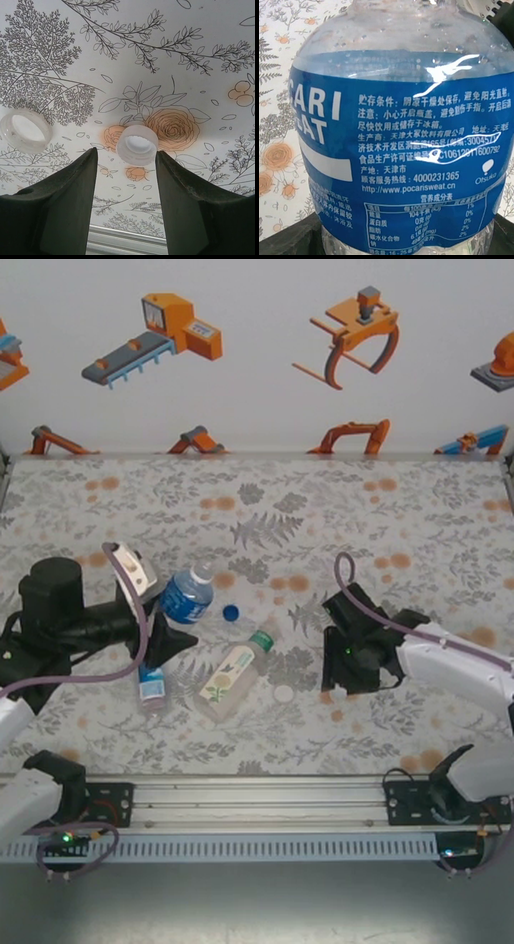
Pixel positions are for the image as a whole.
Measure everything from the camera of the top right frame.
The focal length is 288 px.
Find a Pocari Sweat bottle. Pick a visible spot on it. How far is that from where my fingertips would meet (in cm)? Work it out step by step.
Where the fingertips would meet: at (408, 204), depth ≈ 14.9 cm
Pocari Sweat bottle: at (405, 130), depth ≈ 5.9 cm
Forward = object depth - fingertip depth = 5.9 - 14.9 = -9.0 cm
Right of the fingertips ≈ -0.1 cm
Down from the fingertips ≈ -2.6 cm
Straight-line distance = sqrt(forward^2 + right^2 + down^2) = sqrt((-9.0)^2 + (-0.1)^2 + (-2.6)^2) = 9.4 cm
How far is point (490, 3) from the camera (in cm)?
31.9
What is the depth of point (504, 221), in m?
0.108
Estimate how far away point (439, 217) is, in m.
0.071
